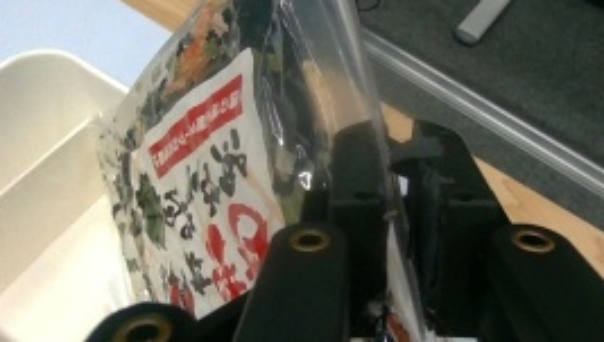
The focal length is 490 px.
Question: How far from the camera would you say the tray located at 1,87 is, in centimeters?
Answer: 26.5 centimeters or so.

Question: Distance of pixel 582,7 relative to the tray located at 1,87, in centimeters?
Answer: Roughly 168.7 centimeters.

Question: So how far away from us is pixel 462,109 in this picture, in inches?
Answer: It's 48.2 inches away.

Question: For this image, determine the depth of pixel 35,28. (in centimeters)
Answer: Estimated at 40.2 centimeters.

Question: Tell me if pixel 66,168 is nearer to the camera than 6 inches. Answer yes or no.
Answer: no

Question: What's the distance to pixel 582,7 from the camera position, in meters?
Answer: 1.485 meters.

